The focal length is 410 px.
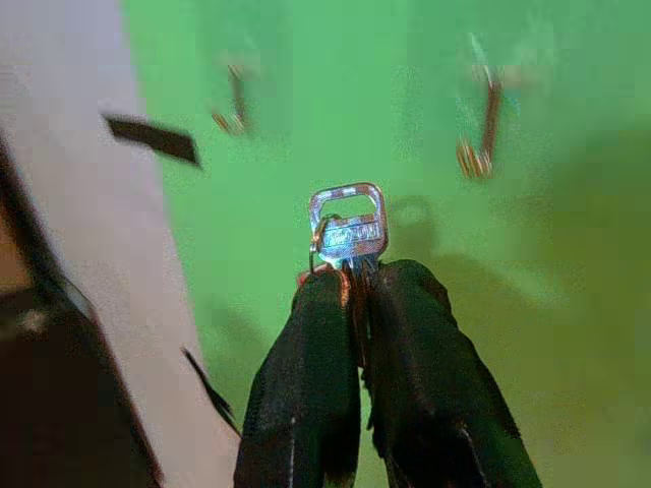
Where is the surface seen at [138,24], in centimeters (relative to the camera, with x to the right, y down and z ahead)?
(-9.2, -10.5, 20.2)

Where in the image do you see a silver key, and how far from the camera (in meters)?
(350, 230), 0.105 meters

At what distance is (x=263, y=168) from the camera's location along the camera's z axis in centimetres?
17.8

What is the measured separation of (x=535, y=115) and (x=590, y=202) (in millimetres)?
25

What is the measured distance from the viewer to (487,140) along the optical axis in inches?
4.35

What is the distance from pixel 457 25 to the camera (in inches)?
4.11

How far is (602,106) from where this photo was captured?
0.09 meters

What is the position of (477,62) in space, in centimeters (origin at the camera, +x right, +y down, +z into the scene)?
(3.8, -4.5, 10.4)

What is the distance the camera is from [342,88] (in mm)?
135

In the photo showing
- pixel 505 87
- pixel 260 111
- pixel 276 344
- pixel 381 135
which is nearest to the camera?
pixel 276 344

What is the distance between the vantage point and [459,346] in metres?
0.07

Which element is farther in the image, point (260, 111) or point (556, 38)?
point (260, 111)

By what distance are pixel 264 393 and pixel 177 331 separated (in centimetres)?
31.2

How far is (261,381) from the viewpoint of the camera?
0.07m

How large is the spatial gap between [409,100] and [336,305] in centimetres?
7.1

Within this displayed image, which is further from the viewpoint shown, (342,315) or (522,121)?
(522,121)

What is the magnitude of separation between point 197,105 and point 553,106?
15.3 cm

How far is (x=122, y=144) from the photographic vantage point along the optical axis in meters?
0.28
